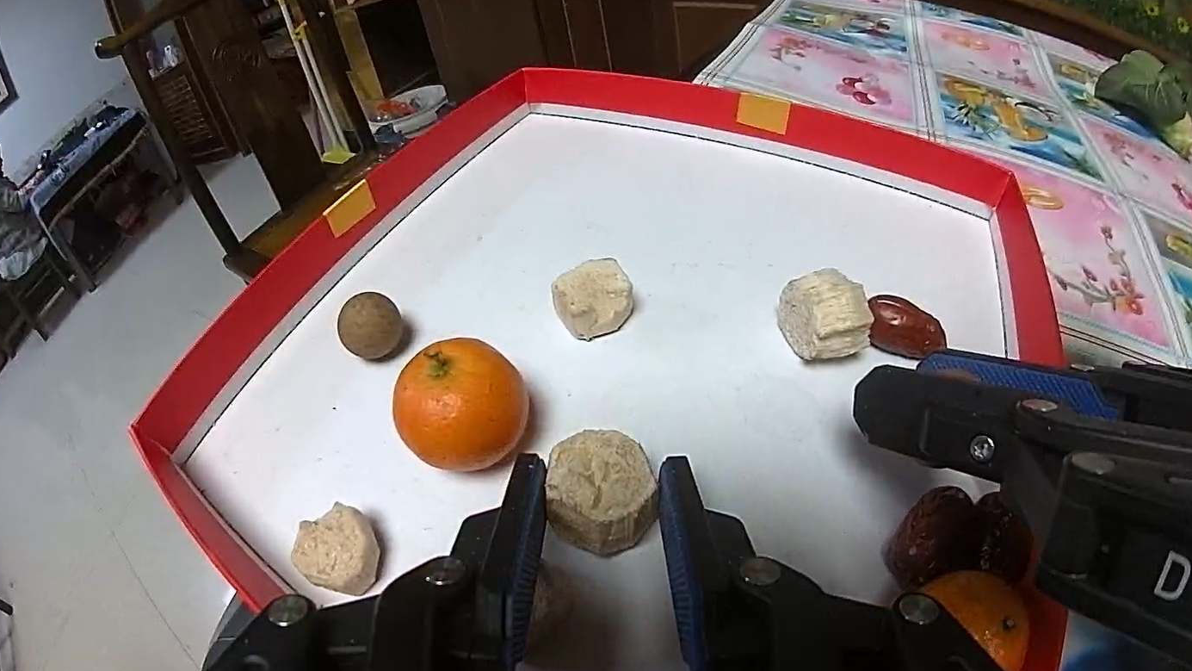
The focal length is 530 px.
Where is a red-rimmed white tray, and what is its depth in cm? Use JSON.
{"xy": [552, 171], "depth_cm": 23.3}
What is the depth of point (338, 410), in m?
0.154
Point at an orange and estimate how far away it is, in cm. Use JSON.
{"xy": [461, 405], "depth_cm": 12.0}
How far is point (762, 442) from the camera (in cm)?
13.5
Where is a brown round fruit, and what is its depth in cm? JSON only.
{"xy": [371, 319], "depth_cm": 15.6}
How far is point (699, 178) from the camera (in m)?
0.221
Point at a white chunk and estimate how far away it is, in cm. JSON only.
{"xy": [824, 315], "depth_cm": 13.8}
